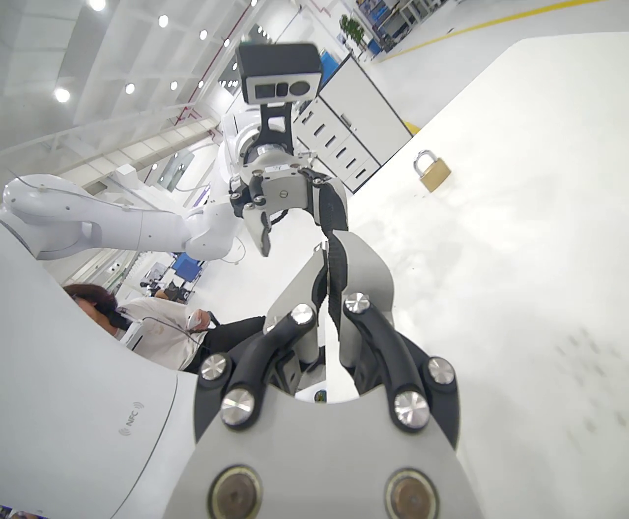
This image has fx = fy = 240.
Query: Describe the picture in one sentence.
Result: A robot gripper points over a white table with a padlock on it, with another robot arm, a seated person and a drawer cabinet in a bright workspace behind.
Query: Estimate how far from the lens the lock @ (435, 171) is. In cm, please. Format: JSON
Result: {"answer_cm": 36.9}
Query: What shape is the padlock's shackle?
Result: U-shaped
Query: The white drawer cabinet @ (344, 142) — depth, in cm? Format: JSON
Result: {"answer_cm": 210.6}
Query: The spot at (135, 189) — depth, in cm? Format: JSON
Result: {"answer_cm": 412.5}
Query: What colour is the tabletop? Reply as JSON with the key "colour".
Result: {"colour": "white"}
